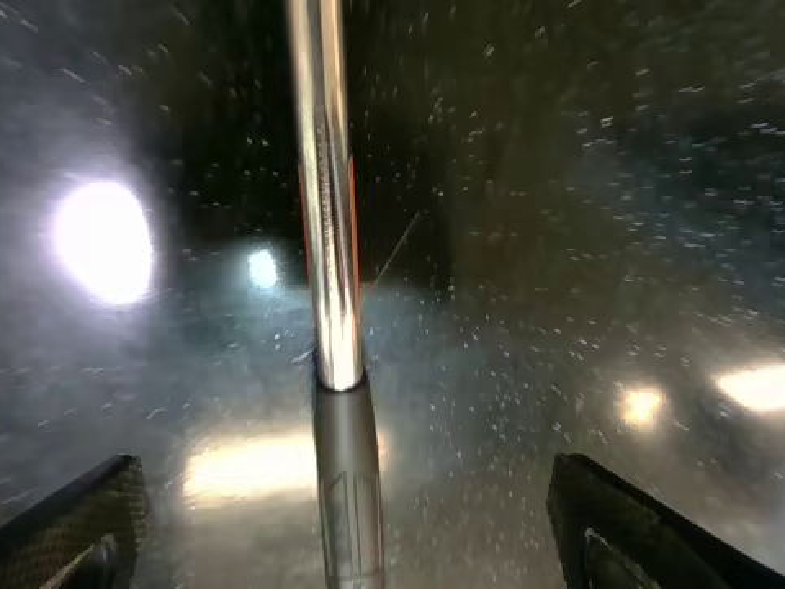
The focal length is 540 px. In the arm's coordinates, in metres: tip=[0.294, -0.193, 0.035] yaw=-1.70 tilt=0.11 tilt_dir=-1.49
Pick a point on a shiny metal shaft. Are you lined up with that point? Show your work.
Shiny metal shaft: at (345, 354)
Going straight down, the gripper lands at: (340, 392)
Error right in the image ≈ 0.001 m
Error up in the image ≈ 0.009 m
Image right, in the arm's axes = (cos(yaw), sin(yaw)) = (cos(-1.70), sin(-1.70)) = (-0.129, -0.992)
Image up, in the arm's axes = (-sin(yaw), cos(yaw)) = (0.992, -0.129)
Move = error right × image right + error up × image up = 0.001 × (-0.129, -0.992) + 0.009 × (0.992, -0.129) = (0.009, -0.002) m
New position = tip + move = (0.294, -0.193) + (0.009, -0.002) = (0.303, -0.195) m
Length of the move = √(0.009² + (-0.002)²) = 0.009 m
Lined up (within 0.02 m)? 0.009 < 0.02, so yes
